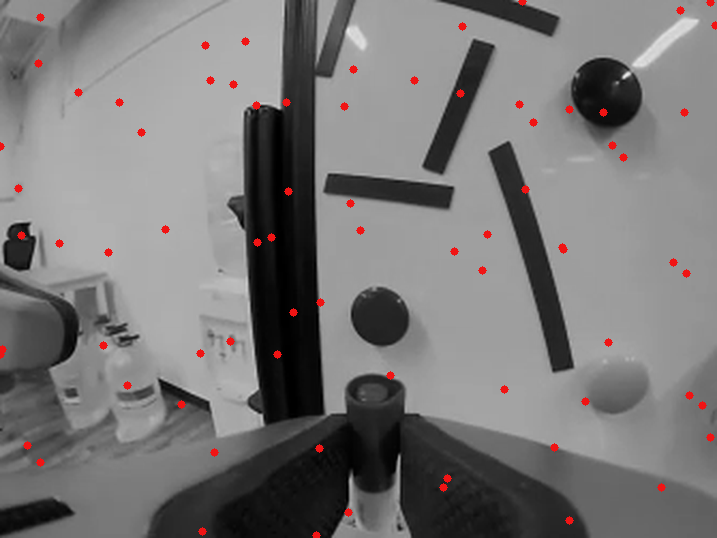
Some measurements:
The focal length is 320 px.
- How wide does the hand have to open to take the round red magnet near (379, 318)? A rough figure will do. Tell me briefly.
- 3 cm or so.
